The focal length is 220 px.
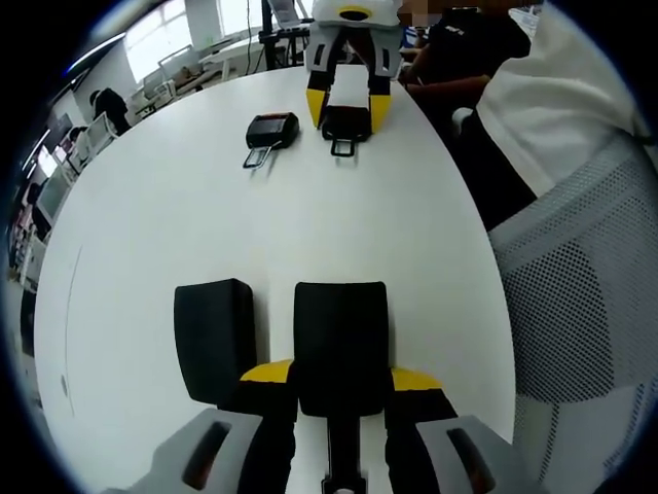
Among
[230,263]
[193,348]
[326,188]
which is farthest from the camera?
[326,188]

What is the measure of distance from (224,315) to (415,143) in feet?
0.770

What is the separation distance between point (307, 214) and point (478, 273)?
0.140m

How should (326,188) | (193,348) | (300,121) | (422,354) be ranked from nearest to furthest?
(193,348)
(422,354)
(326,188)
(300,121)

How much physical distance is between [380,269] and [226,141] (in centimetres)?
22.0

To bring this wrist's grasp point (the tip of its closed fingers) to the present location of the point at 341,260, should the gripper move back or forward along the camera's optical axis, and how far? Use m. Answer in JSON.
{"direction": "forward", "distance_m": 0.030}

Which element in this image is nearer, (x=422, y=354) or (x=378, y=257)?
(x=422, y=354)

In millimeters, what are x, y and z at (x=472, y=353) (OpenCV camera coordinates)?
(94, 64, 121)

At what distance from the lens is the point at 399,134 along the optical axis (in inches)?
8.08

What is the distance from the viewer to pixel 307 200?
0.165m

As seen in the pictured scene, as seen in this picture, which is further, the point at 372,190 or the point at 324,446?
the point at 372,190

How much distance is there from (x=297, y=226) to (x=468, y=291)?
135 millimetres

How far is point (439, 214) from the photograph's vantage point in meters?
0.163

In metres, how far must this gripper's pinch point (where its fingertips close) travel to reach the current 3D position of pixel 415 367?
0.046

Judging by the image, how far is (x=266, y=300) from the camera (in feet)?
0.439

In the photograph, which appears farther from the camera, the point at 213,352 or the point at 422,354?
the point at 422,354

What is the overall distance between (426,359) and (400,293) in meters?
0.047

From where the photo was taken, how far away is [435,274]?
0.469ft

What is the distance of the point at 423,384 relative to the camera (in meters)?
0.078

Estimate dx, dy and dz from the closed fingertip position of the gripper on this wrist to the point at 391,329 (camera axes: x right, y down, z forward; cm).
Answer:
(3.0, -1.6, 1.3)

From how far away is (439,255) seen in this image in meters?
0.149

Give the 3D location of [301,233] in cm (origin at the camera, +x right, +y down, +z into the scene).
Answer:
(-2.6, -2.0, 15.3)

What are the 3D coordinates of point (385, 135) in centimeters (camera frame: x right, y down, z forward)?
(5.1, -13.6, 20.3)

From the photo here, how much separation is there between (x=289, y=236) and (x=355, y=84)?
294 mm

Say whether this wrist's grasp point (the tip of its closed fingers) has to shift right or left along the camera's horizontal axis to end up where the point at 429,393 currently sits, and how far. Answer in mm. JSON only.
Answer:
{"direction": "right", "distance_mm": 34}

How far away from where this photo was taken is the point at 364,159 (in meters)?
0.185

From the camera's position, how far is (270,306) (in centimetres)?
13.2
